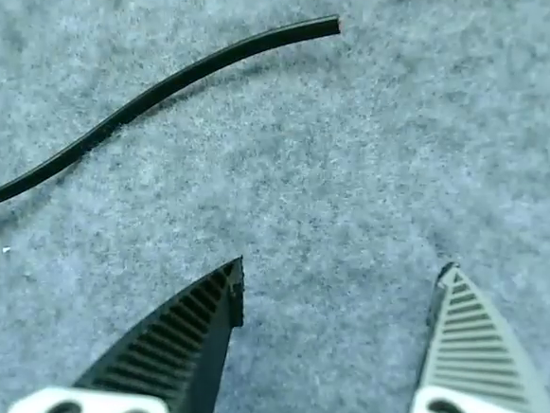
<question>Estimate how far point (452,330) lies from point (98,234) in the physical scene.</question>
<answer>4.3 in.</answer>
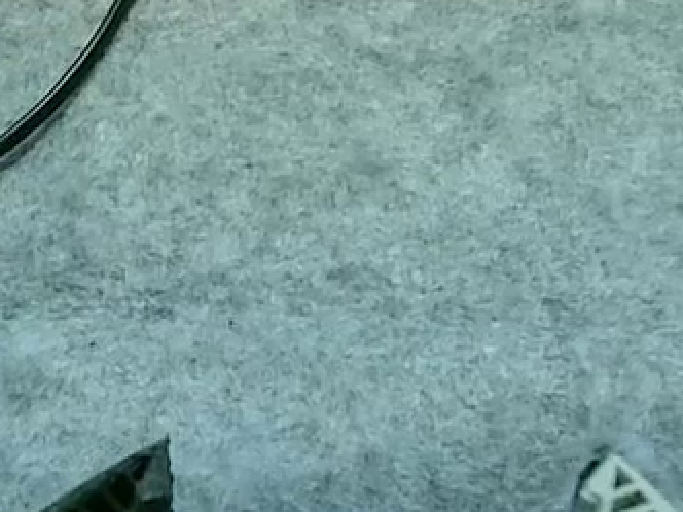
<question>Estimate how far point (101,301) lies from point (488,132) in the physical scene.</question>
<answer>4.1 in.</answer>
